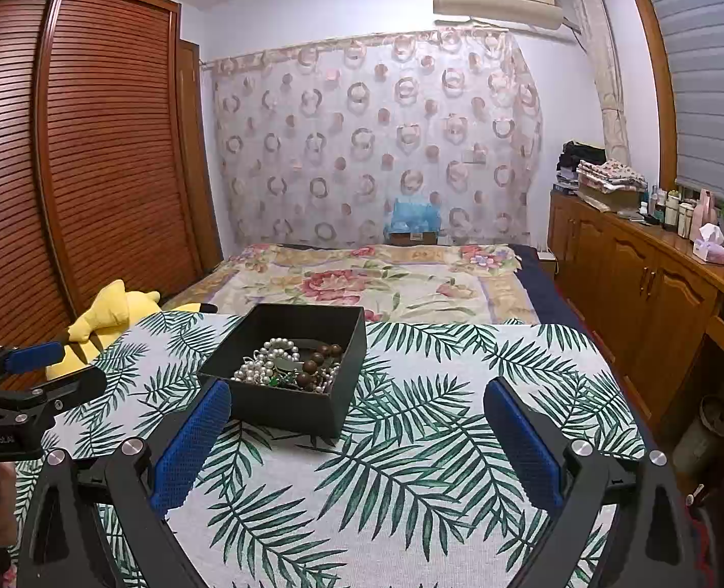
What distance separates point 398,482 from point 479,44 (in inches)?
90.73

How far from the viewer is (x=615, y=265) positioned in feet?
3.720

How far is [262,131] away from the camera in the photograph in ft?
6.374

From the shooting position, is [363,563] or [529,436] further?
[363,563]

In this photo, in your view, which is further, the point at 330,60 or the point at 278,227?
the point at 278,227

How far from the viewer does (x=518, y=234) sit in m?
1.953

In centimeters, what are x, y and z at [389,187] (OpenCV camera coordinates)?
(18.3, -71.8, 202.9)

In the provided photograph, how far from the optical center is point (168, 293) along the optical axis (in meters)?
1.161

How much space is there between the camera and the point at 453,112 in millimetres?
1726

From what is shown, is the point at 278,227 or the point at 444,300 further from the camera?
the point at 278,227

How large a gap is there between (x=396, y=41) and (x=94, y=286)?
213.7 cm

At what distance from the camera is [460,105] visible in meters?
1.693

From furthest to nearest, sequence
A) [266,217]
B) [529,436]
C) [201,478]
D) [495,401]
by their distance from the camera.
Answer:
[266,217] > [201,478] > [495,401] > [529,436]

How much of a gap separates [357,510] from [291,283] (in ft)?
3.674

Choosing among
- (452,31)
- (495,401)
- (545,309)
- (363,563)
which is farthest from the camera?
(452,31)

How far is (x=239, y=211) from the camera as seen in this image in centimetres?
223.5

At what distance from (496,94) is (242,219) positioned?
205.1cm

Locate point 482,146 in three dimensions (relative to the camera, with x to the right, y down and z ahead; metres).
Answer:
(0.788, -0.958, 1.777)

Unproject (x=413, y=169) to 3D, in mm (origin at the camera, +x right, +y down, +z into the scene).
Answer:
(344, -827, 1956)

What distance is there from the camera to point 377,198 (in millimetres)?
2071

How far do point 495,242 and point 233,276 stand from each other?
1.672 m

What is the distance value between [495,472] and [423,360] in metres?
0.150

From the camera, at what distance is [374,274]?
49.76 inches
